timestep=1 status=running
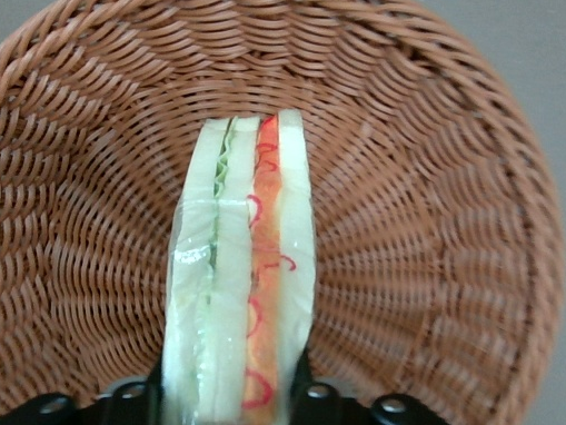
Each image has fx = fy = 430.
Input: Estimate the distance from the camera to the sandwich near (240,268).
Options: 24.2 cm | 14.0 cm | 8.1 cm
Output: 14.0 cm
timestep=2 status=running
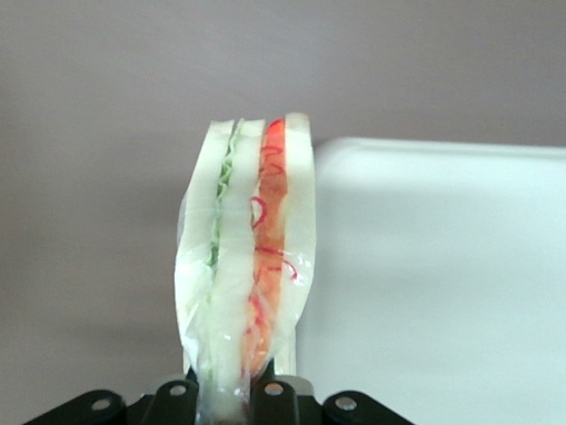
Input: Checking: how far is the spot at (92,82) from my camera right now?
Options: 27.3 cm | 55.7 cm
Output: 27.3 cm
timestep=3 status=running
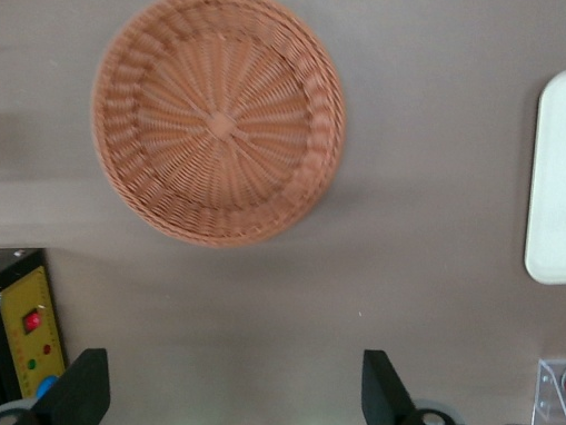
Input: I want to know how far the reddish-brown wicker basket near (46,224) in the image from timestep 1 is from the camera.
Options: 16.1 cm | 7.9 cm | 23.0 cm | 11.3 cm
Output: 23.0 cm
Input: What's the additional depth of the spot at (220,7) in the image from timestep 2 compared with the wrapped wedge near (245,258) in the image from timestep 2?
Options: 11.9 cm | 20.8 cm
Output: 11.9 cm
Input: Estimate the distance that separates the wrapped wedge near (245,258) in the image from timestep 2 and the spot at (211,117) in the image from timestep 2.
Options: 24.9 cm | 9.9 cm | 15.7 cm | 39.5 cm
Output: 15.7 cm
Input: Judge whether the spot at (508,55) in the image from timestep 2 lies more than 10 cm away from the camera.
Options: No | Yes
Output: Yes
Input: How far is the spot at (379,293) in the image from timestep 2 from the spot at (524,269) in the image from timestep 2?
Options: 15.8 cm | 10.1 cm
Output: 10.1 cm
